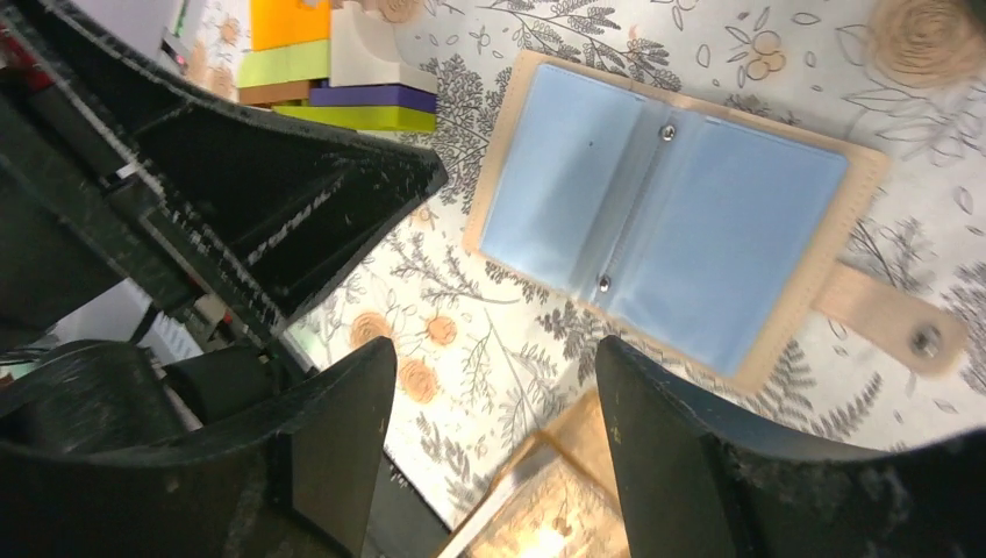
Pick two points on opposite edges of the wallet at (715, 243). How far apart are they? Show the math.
True span ≈ 19.8 cm
Edge pixels: (480, 174), (940, 309)
Apparent span = √((940 − 480)² + (309 − 174)²) = 479 px
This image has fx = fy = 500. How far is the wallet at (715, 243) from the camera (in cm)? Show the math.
Distance = focal length × true span / apparent span = 500 × 19.8 / 479 = 20.7 cm
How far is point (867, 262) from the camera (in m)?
0.189
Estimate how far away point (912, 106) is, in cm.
17.5
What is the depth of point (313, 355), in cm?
35.6
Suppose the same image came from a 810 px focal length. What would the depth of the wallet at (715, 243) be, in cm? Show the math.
Distance = focal length × true span / apparent span = 810 × 19.8 / 479 = 33.5 cm
